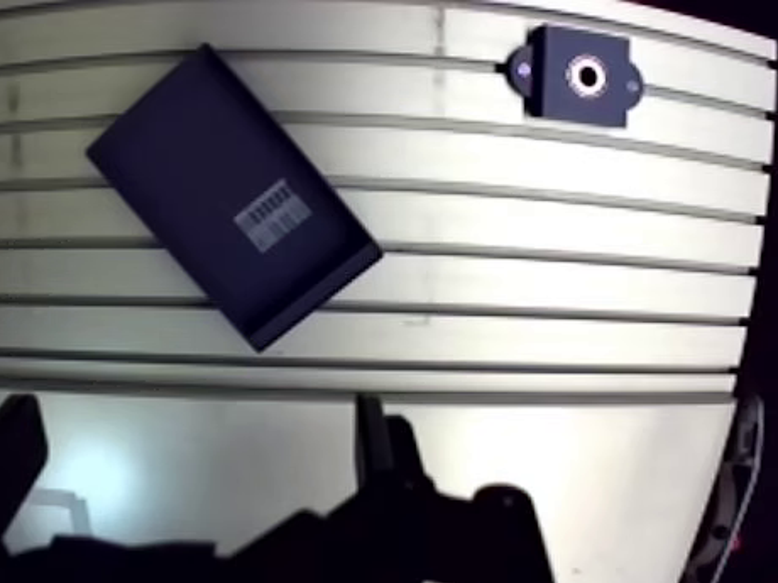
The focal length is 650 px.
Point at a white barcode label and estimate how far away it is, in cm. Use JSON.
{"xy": [276, 212], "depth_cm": 49.7}
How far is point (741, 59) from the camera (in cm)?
45.4
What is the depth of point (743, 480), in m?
0.56
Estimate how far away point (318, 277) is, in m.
0.51
